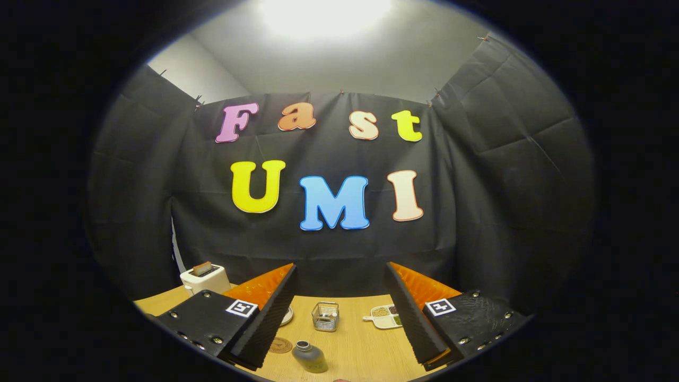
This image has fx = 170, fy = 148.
Input: Are the camera and the spot at pixel (203,189) less than 1200 mm apart?
Output: Yes
Input: If you measured straight from the spot at pixel (455,213) to the spot at pixel (260,254) with a ruler, what would you get (millimeters)?
Output: 992
Input: Tell me whether the spot at pixel (367,90) is closer to the camera than the spot at pixel (260,254).
Output: No
Input: dist the spot at pixel (492,176) to the spot at pixel (225,109) (millimeters)?
Output: 1536
Input: nearer the camera? the spot at pixel (225,109) or the spot at pixel (492,176)
Output: spot at pixel (492,176)
Input: Looking at this photo, what's the depth of the spot at pixel (295,114) (millimeters)?
Output: 838
Input: Camera-to-spot at pixel (455,213) range (millimeters)?
Output: 767
